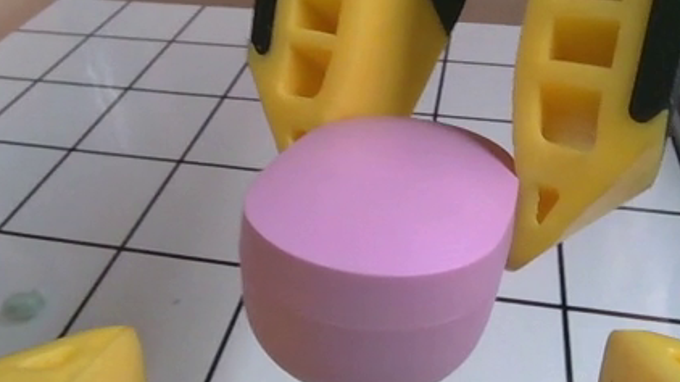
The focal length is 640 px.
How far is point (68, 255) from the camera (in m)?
0.44
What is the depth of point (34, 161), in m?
0.53
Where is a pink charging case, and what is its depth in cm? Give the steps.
Location: (377, 229)
Opposite edges: (240, 240), (501, 272)
Size in the image = √((501 − 240)² + (272 − 240)²) = 263 px
True size ≈ 3.7 cm
Distance = focal length × true size / size in the image = 640 × 3.7 / 263 = 9.0 cm
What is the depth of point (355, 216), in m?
0.09
